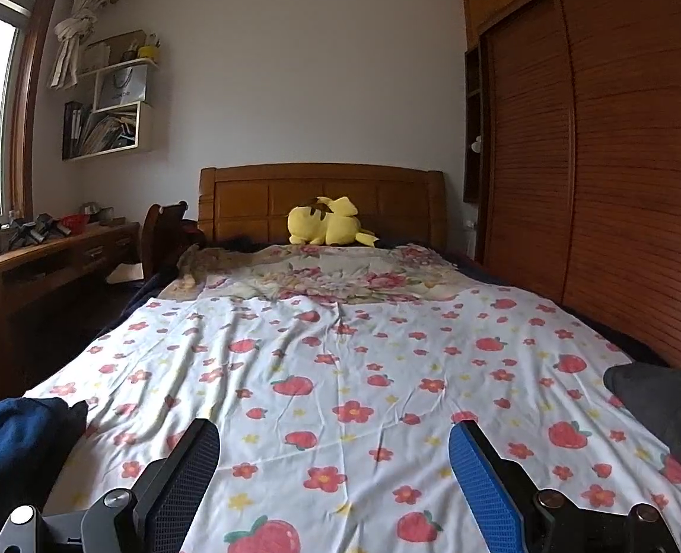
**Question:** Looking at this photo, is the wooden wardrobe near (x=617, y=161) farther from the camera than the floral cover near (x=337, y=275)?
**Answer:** no

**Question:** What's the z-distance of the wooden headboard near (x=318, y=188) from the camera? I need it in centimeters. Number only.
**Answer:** 217.2

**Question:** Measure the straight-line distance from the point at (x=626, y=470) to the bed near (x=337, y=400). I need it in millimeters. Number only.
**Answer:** 488

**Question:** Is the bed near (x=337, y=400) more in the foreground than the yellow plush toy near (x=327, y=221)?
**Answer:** yes

